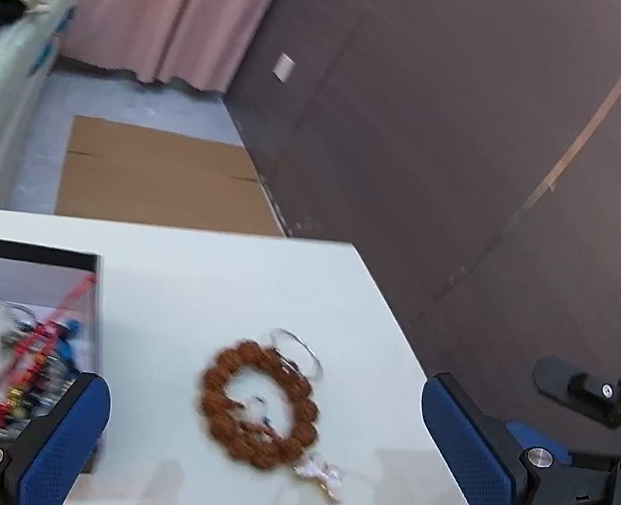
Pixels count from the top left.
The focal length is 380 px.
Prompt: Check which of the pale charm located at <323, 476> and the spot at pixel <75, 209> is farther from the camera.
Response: The spot at pixel <75, 209>

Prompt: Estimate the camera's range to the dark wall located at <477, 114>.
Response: 681 mm

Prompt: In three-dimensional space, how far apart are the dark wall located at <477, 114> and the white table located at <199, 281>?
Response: 651 mm

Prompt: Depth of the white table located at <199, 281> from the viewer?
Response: 295 mm

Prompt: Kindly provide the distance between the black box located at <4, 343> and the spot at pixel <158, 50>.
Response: 1477 mm

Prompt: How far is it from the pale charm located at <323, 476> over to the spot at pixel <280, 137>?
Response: 1155 mm

